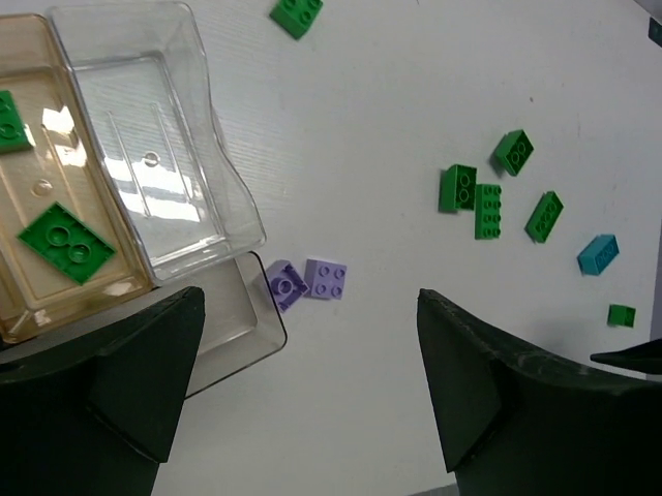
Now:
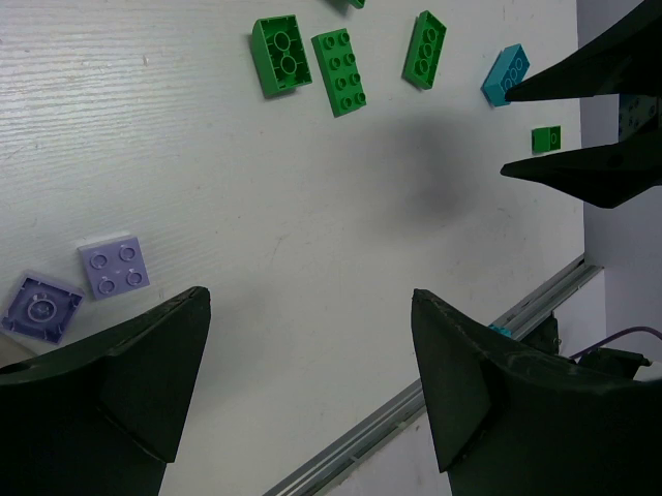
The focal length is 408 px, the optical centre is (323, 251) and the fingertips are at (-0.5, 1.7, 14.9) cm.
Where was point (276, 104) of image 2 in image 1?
[443, 217]
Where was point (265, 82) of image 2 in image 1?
[443, 201]
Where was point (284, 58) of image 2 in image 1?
[463, 190]
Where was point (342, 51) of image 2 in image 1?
[494, 198]
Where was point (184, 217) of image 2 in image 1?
[369, 266]
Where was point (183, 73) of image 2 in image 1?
[398, 179]
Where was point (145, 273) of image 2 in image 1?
[342, 291]
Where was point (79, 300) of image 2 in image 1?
[305, 290]
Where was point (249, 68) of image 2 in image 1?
[435, 190]
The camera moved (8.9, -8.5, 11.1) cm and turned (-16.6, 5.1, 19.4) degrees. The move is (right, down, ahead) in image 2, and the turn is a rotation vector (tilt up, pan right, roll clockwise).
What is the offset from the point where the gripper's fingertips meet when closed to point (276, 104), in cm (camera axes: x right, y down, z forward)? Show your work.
Match in image 1: (443, 217)
Lens distortion: small
With the camera's turn undone = (443, 217) rotated by (16.6, -5.1, -19.4) degrees = (373, 60)
Parallax in x = 373 - 276 = 97 px
Pixels from centre = 373 - 323 = 50 px
Depth = (focal length * move right - pixels from centre * move ahead) / parallax = (408 * 8.9 - 50 * 11.1) / 97 = (3631.2 - 555) / 97 = 3076.2 / 97 = 31.7 cm
Right of the camera = (x - centre x) * depth / focal length = (276 - 323) * 31.7 / 408 = -3.7 cm
Down from the camera = (y - centre y) * depth / focal length = (104 - 251) * 31.7 / 408 = -11.4 cm
From the fingertips = (right, down, depth) - fingertips = (-3.7, -11.4, 31.7) - (-0.5, 1.7, 14.9) = (-3.2, -13.1, 16.8) cm
Between the fingers? no
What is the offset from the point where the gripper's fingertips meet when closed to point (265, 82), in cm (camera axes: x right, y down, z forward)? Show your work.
Match in image 1: (443, 201)
Lens distortion: small
With the camera's turn undone = (443, 201) rotated by (16.6, -5.1, -19.4) degrees = (368, 42)
Parallax in x = 368 - 265 = 103 px
Pixels from centre = 368 - 323 = 45 px
Depth = (focal length * move right - pixels from centre * move ahead) / parallax = (408 * 8.9 - 45 * 11.1) / 103 = (3631.2 - 499.5) / 103 = 3131.7 / 103 = 30.4 cm
Right of the camera: about -4.4 cm
Down from the camera: about -12.8 cm
From the fingertips = (right, down, depth) - fingertips = (-4.4, -12.8, 30.4) - (-0.5, 1.7, 14.9) = (-3.9, -14.5, 15.5) cm
Between the fingers? no
